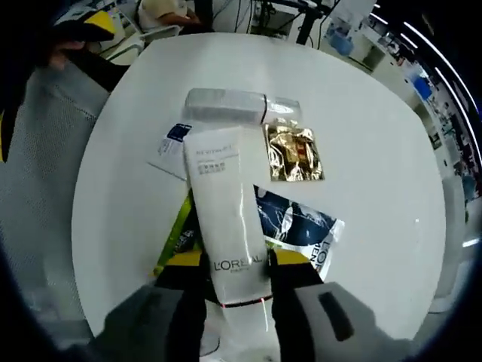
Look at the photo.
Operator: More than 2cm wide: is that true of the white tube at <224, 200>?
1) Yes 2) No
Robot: 1)
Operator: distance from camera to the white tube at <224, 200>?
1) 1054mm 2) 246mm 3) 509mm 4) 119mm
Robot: 4)
